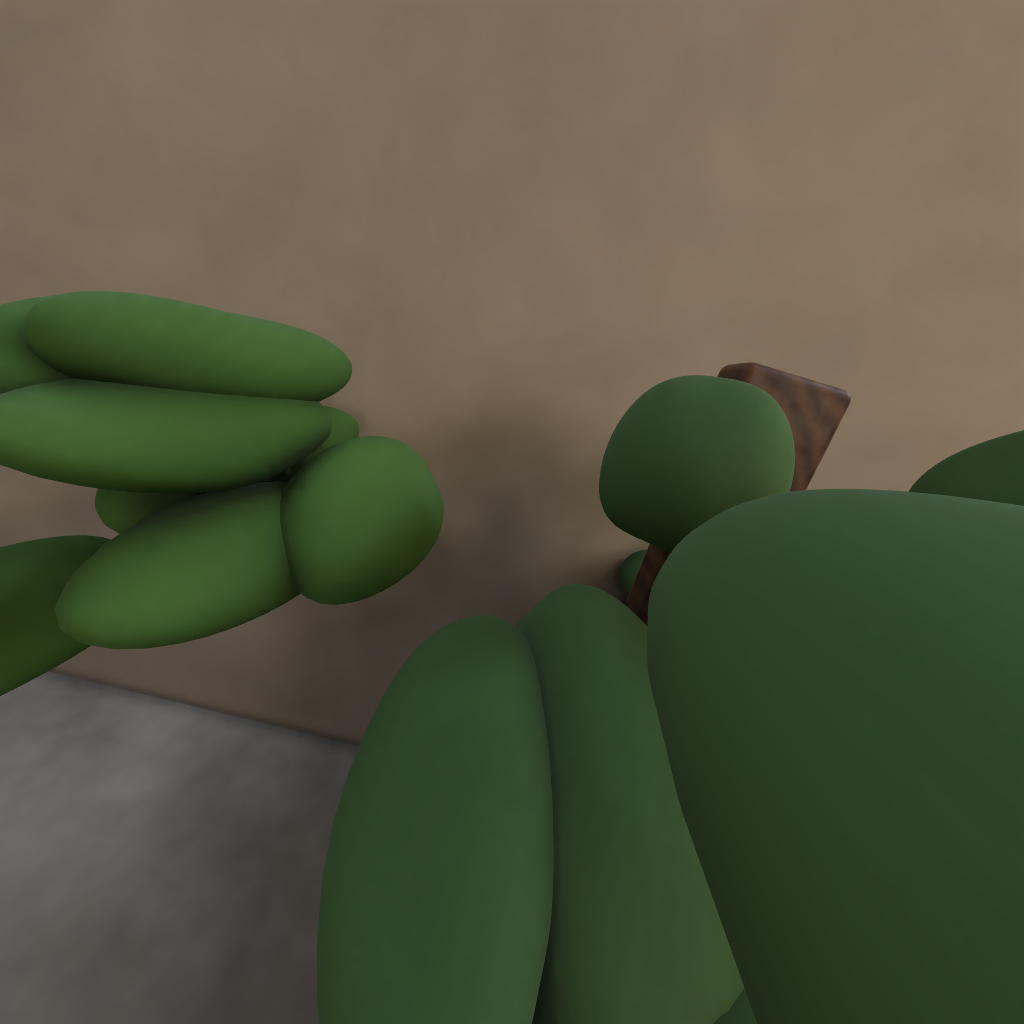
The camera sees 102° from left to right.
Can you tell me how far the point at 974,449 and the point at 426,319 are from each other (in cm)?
76.2

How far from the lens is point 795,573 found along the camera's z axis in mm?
72

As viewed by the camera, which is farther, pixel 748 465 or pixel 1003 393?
pixel 1003 393

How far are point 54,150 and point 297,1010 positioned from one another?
1.459 m

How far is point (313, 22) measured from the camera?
0.647 meters

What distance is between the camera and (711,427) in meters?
0.278

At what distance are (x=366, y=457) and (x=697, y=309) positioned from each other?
0.651 metres

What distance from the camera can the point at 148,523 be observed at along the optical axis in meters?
0.330

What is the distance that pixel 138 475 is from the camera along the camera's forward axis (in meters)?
0.291

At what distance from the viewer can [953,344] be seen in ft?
2.476

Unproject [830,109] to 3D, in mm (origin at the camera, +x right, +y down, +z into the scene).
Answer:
(510, -645, 660)

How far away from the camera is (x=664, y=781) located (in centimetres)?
22.8

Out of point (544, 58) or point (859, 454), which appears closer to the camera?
point (544, 58)

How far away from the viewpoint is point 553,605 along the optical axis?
0.413 m

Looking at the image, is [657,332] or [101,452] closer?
[101,452]

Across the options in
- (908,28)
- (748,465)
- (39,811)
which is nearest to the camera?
(748,465)

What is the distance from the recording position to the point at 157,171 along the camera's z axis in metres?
0.711

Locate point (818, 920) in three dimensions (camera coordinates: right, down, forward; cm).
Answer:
(2.9, 3.8, 3.9)

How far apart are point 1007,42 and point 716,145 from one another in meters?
0.440

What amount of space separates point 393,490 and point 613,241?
0.608m

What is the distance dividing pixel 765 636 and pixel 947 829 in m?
0.029

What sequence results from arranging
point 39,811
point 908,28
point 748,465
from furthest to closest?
point 39,811 > point 908,28 > point 748,465

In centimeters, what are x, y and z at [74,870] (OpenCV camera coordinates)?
(-75.2, 61.6, 70.8)
